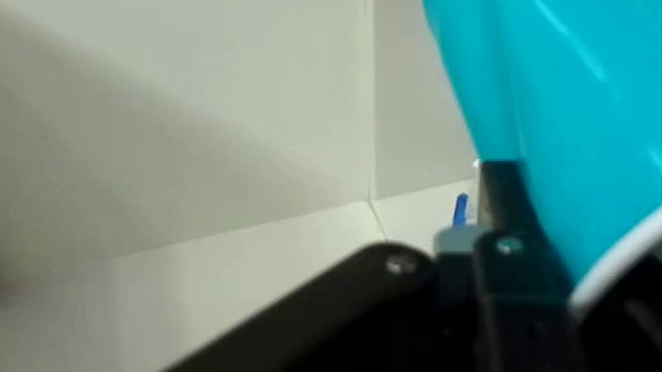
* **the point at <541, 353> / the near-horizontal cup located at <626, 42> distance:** 6.3 cm
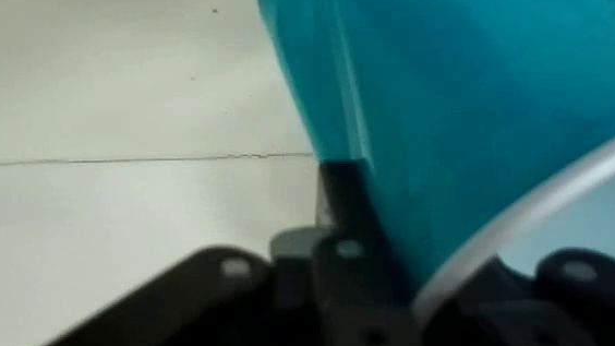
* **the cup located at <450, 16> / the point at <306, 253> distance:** 4.8 cm
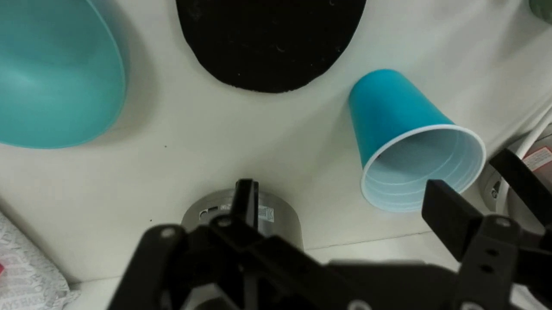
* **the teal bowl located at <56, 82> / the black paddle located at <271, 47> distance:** 20.3 cm
